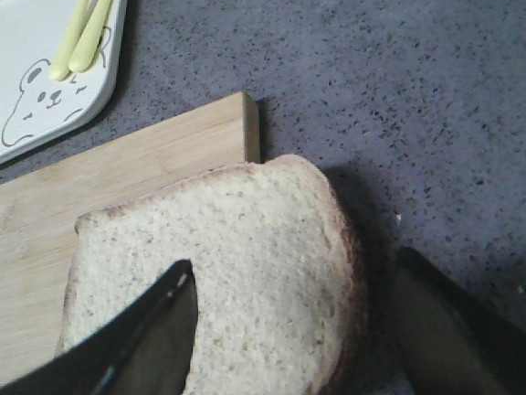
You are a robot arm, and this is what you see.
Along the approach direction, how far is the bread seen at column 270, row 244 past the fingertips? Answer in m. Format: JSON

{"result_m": 0.054}

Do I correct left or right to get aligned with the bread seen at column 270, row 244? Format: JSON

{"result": "left"}

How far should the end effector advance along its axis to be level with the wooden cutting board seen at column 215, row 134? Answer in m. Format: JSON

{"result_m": 0.132}

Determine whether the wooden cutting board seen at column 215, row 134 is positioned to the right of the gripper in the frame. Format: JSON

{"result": false}

